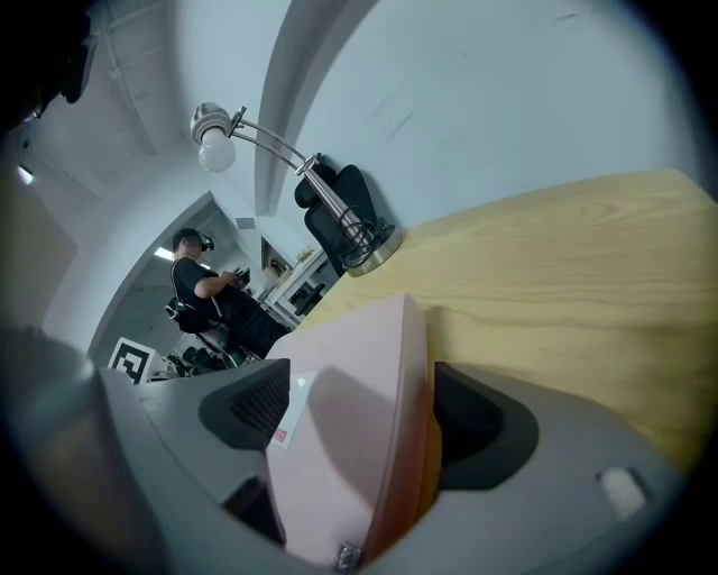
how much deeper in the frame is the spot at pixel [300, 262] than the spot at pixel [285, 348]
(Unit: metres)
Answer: 1.204m
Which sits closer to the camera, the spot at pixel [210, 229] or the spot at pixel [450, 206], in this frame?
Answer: The spot at pixel [450, 206]
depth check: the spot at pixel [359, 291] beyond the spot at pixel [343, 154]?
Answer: No
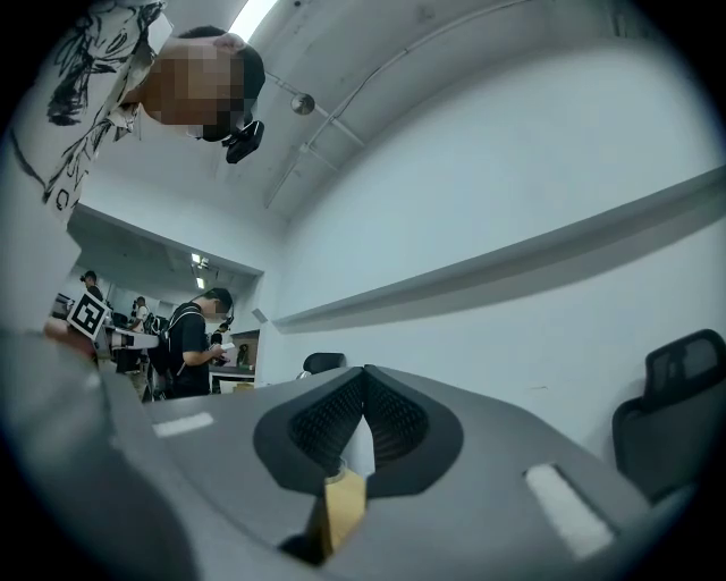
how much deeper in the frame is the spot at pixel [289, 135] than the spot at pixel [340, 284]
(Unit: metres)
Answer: 0.374m
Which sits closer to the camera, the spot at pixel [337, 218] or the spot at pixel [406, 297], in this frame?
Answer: The spot at pixel [406, 297]
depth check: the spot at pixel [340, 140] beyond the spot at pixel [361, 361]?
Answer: Yes
